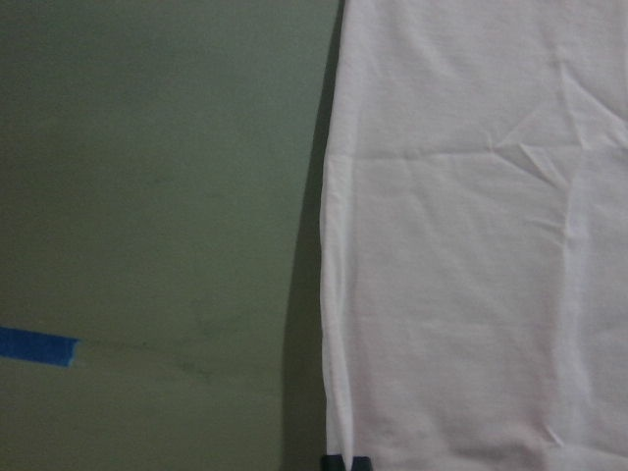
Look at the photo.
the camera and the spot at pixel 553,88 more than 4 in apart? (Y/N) Y
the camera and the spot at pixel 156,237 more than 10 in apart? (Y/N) N
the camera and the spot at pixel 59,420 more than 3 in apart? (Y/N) Y
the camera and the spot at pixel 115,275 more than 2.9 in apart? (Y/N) Y
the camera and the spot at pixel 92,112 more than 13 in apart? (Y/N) N
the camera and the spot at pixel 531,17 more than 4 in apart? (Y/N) Y
